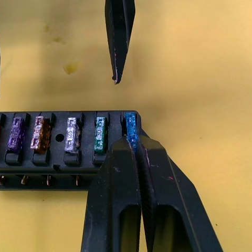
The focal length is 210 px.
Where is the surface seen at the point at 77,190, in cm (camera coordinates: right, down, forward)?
(-2.8, 3.8, 12.0)

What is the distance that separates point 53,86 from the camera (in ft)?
0.51

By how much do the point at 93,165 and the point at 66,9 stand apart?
0.16m

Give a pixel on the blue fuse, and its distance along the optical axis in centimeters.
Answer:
(130, 125), 10.8 centimeters

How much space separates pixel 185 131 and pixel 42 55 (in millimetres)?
129

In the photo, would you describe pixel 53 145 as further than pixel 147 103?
No

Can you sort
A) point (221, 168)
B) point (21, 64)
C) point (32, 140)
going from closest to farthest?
point (32, 140)
point (221, 168)
point (21, 64)

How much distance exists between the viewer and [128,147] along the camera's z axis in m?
0.08

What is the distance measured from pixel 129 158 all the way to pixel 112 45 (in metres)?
0.07

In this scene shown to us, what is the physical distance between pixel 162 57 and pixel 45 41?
10.1cm

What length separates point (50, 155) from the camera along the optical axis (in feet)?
0.35

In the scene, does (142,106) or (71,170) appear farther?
(142,106)

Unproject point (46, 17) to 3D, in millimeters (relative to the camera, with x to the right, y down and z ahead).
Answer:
(-74, -101, 188)

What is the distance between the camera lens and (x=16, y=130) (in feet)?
0.35

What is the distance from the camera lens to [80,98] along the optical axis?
15.3 cm

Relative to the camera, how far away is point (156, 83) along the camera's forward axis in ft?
0.52

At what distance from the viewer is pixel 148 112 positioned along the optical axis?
0.15 metres
